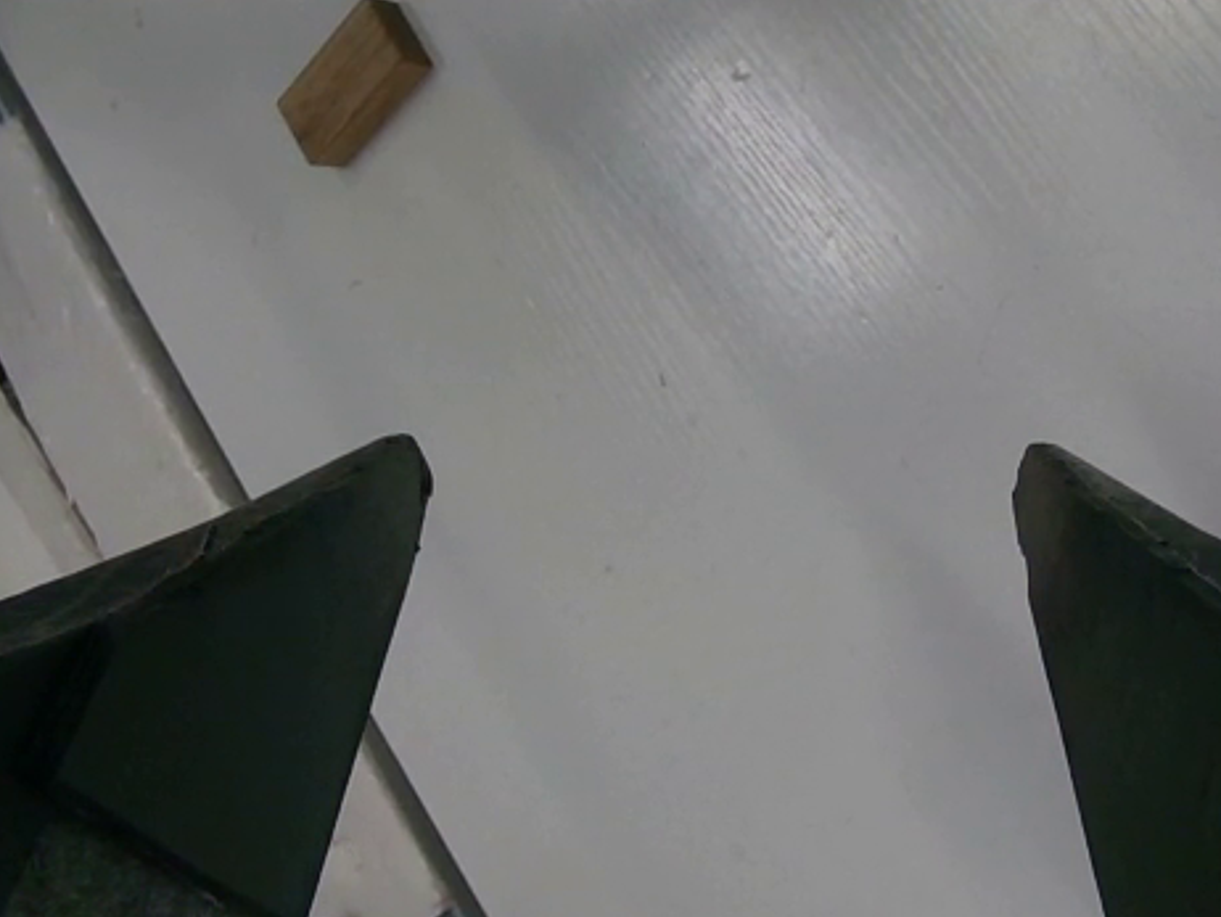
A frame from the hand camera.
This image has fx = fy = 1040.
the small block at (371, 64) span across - 3cm.
